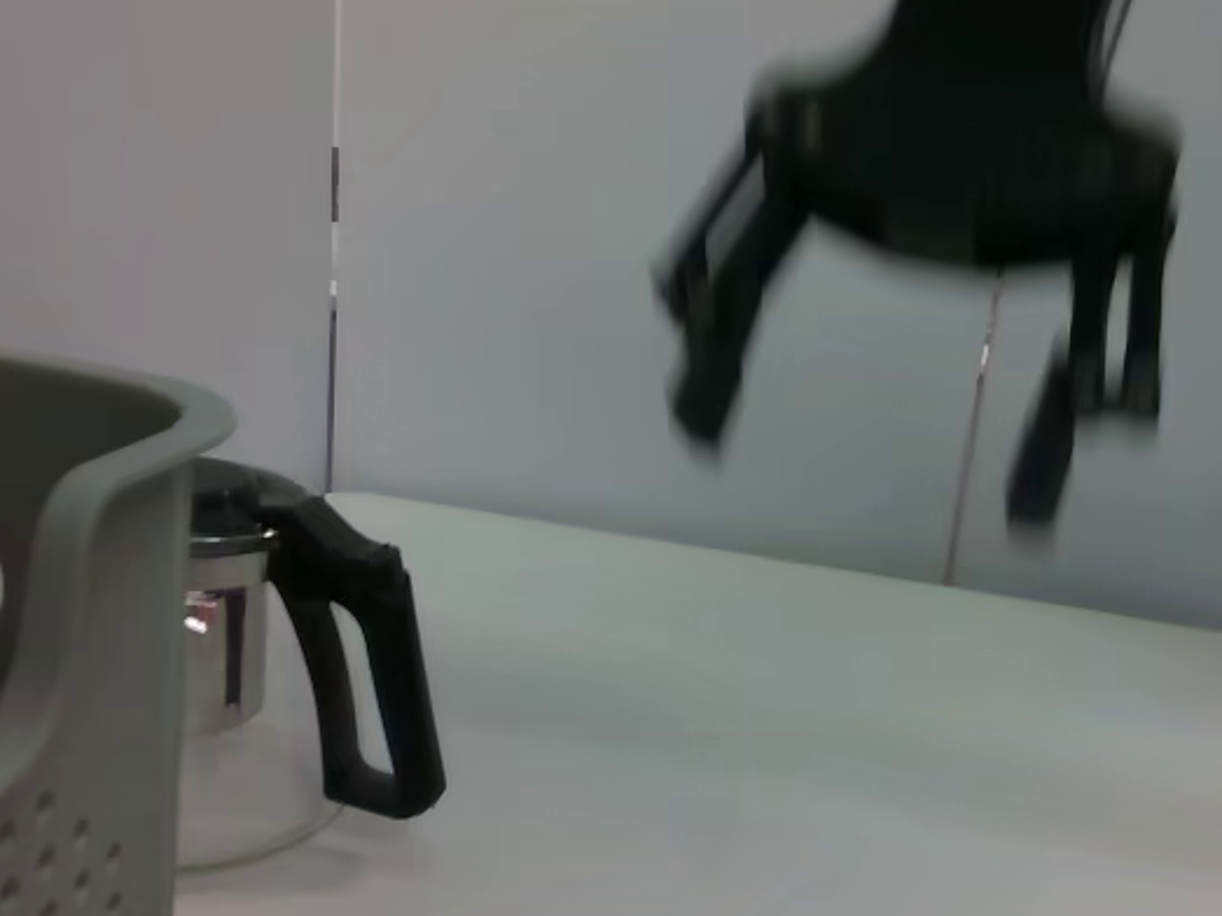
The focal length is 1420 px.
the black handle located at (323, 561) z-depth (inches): 17.8
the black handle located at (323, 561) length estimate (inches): 4.3
